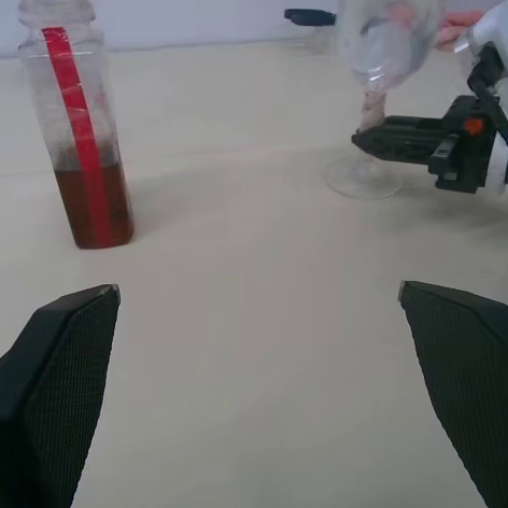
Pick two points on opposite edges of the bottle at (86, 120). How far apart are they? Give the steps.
Actual span ≈ 4.0 cm
Opposite edges: (41, 128), (112, 116)
Span in pixels = √((112 − 41)² + (128 − 116)²) = 72 px
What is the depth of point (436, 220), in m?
0.317
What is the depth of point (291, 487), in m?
0.170
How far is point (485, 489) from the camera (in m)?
0.071
